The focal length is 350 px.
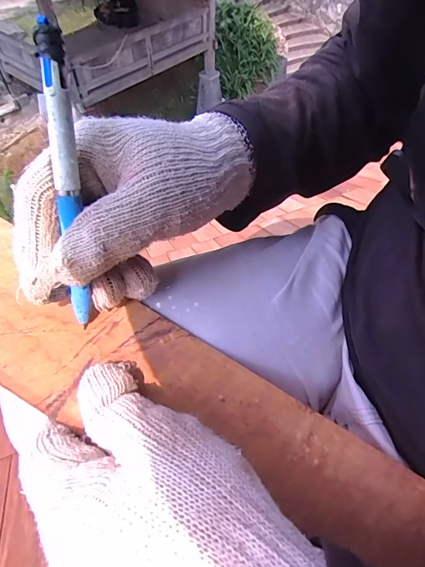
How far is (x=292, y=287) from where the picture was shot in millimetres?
257

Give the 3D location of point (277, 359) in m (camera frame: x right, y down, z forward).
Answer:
(0.045, 0.053, 0.248)

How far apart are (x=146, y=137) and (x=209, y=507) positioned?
17.0 cm

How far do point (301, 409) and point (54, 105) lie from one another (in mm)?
206

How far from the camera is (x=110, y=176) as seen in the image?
0.186 m

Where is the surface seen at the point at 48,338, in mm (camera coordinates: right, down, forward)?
(-93, 31, 201)

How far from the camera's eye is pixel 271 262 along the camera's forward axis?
0.872 ft

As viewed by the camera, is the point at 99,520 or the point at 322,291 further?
the point at 322,291

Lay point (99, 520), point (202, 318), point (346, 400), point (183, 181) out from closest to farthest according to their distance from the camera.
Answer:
point (99, 520)
point (183, 181)
point (202, 318)
point (346, 400)

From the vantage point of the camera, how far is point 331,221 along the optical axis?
0.309 meters

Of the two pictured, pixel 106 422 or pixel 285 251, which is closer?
pixel 106 422

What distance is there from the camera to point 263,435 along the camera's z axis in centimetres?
20.1

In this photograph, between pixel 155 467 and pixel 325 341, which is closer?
pixel 155 467

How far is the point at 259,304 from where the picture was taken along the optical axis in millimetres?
244

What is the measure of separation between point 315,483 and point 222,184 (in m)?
0.176

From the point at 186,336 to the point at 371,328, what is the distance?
0.119 meters

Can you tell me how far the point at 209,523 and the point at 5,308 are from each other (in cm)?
16.0

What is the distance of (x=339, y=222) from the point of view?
30.0 centimetres

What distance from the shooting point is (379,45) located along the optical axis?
223 mm

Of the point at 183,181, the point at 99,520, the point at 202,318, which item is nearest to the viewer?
the point at 99,520

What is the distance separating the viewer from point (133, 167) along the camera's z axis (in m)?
0.182

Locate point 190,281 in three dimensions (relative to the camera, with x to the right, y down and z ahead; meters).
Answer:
(-0.016, -0.001, 0.247)

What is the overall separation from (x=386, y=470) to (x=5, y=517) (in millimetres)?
475
